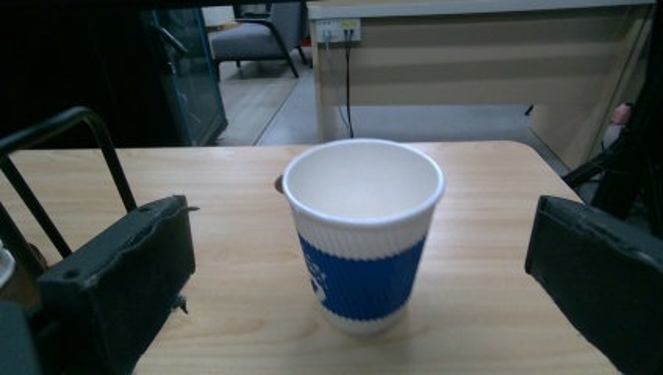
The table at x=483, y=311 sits 204 millimetres from the camera.
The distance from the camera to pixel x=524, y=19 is 1236 millimetres.
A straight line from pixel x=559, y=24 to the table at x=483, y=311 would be 1437 millimetres long.
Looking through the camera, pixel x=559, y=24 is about 1233 millimetres away.
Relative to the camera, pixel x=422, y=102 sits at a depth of 1439 millimetres.
